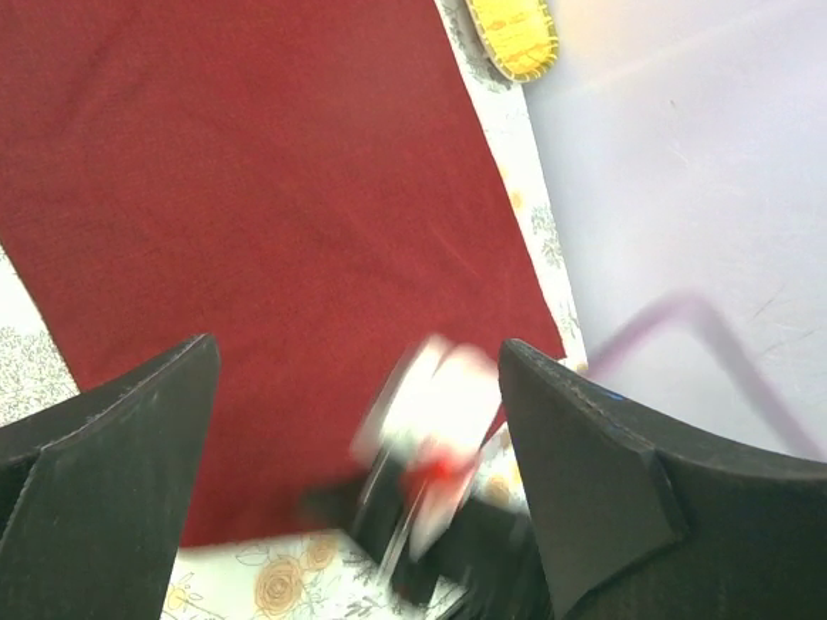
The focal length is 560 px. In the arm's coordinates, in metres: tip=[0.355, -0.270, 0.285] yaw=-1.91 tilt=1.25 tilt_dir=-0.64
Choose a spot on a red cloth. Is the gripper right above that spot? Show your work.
Red cloth: pixel (232, 151)
Where the gripper would land: (82, 395)
Offset right in the picture ≈ 0.082 m
Offset up in the picture ≈ 0.189 m
Picture right, in the arm's axes = (cos(yaw), sin(yaw)) = (cos(-1.91), sin(-1.91)) = (-0.333, -0.943)
Picture up, in the arm's axes = (-sin(yaw), cos(yaw)) = (0.943, -0.333)
Move = offset right × picture right + offset up × picture up = 0.082 × (-0.333, -0.943) + 0.189 × (0.943, -0.333) = (0.151, -0.140) m
New position = tip + move = (0.355, -0.270) + (0.151, -0.140) = (0.506, -0.410) m
Length of the move = √(0.151² + (-0.140)²) = 0.206 m
Lined up (within 0.02 m)? 0.206 ≥ 0.02, so no
